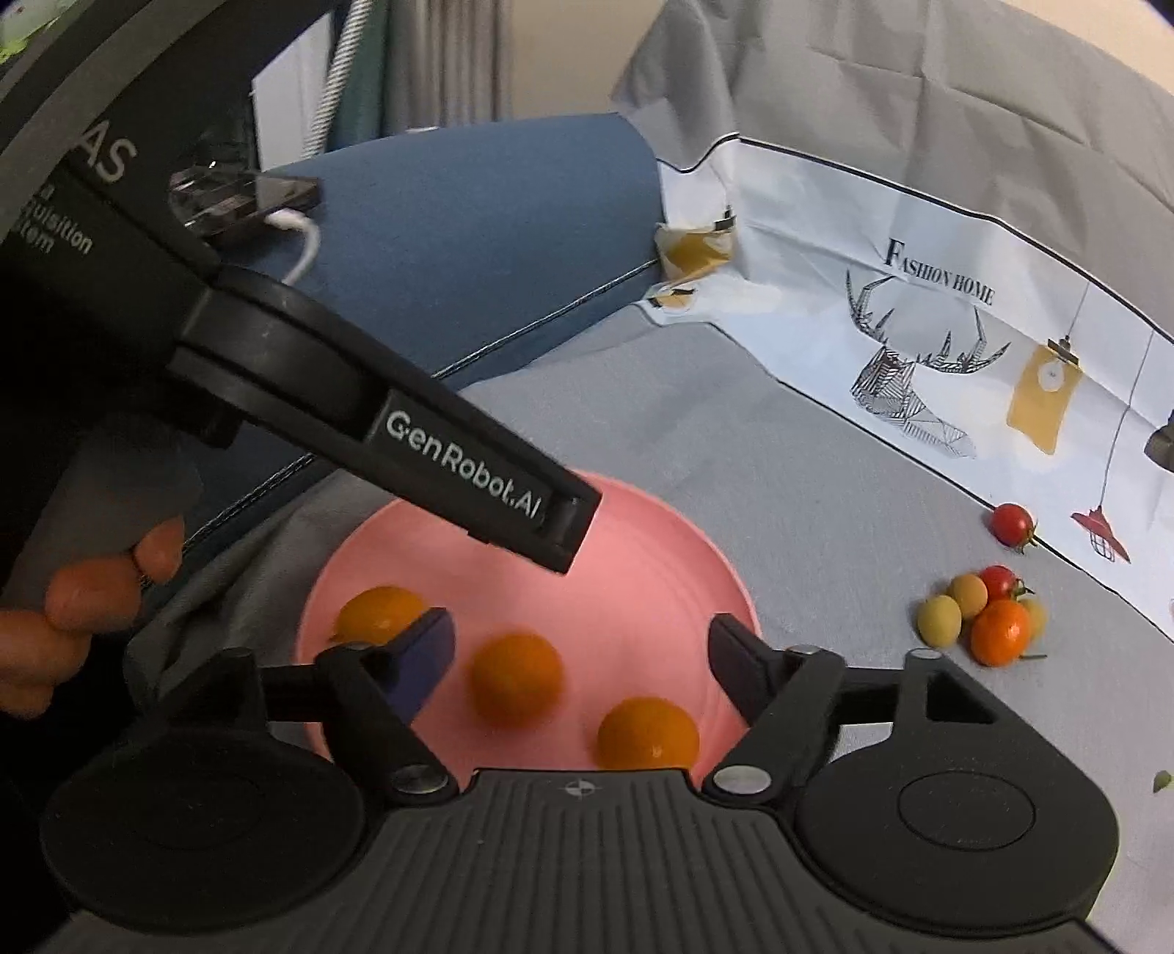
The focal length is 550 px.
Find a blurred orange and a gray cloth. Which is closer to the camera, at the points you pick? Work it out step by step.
Blurred orange: pixel (515, 678), depth ≈ 21.3 cm
Gray cloth: pixel (807, 478), depth ≈ 34.4 cm
Comparison: 21.3 < 34.4
Answer: blurred orange
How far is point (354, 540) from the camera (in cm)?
24.6
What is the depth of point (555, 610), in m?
0.25
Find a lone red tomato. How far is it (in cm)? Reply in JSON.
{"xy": [1012, 523], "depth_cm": 29.7}
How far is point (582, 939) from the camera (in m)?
0.04
